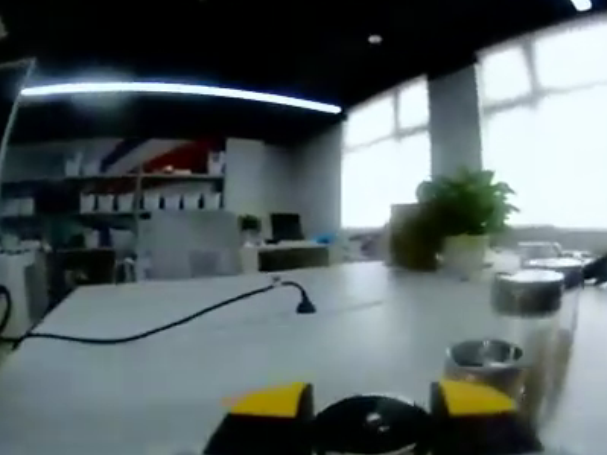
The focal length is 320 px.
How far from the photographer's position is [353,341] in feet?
1.384

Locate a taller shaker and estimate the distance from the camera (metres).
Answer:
(533,317), 0.161 metres

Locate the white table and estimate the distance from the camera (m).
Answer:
(137, 400), 0.250 m

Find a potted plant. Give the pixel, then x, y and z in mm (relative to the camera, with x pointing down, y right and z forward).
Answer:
[464,218], at (-36, 536, 968)

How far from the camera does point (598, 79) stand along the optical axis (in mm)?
1479

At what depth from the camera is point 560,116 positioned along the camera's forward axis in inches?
73.55

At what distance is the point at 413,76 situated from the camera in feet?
11.549

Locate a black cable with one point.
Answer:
(168,324)

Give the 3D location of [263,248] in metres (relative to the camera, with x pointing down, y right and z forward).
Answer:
(0.204, -0.392, 3.114)

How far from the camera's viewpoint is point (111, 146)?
476.7 cm

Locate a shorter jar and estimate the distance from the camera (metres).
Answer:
(487, 362), 0.135 metres

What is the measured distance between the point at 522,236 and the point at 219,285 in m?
2.492

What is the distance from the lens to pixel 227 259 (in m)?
1.524

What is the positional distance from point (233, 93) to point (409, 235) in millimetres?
3428

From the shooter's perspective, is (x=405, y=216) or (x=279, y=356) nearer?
(x=279, y=356)

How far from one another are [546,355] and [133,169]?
5788mm

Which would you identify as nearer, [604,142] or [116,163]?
[604,142]

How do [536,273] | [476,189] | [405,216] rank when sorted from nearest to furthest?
[536,273] → [476,189] → [405,216]

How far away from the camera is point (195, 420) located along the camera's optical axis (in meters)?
0.228

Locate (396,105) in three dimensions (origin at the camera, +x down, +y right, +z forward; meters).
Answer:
(-1.620, 1.153, 3.841)

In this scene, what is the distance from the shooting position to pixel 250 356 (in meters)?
0.383

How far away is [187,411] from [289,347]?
7.54 inches
